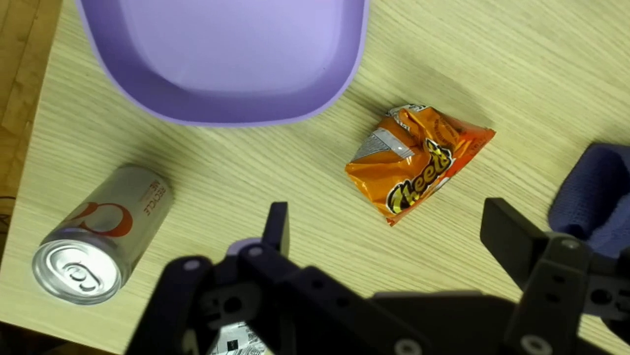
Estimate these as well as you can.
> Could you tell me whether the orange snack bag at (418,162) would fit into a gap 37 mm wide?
nope
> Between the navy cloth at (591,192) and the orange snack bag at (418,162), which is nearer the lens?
the orange snack bag
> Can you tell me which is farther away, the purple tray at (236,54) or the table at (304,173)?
the table
